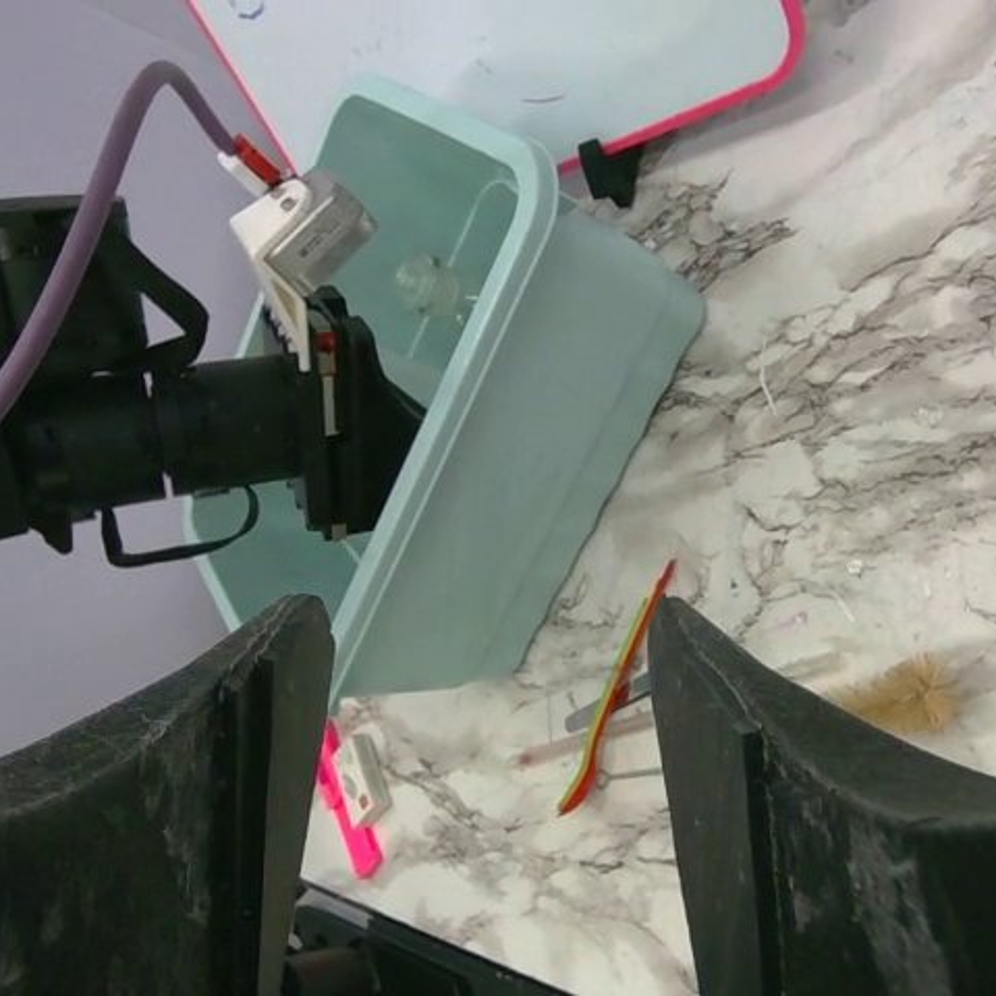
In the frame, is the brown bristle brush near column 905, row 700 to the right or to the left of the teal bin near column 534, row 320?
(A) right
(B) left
A
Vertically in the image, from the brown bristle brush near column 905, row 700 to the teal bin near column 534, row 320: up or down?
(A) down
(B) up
B
